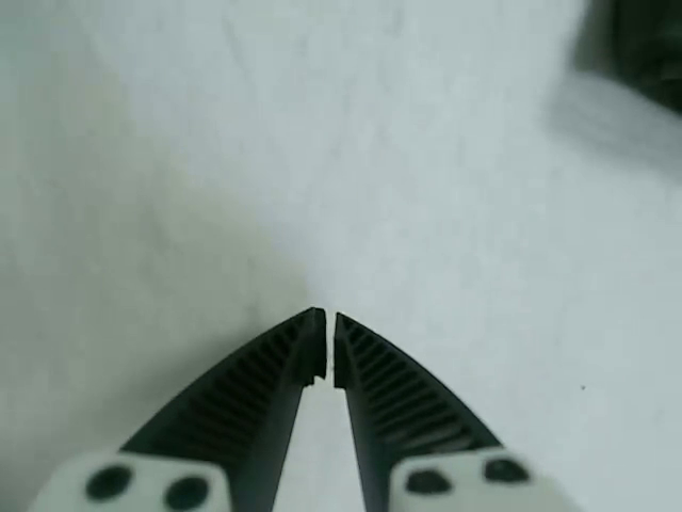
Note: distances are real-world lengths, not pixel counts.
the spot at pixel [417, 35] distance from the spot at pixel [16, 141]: 12 centimetres.
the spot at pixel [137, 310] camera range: 13 centimetres.
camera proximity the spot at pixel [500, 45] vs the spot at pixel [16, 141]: The spot at pixel [16, 141].
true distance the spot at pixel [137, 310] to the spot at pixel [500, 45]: 14 centimetres.
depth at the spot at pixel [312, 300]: 14 centimetres.
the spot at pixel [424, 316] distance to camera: 15 centimetres.
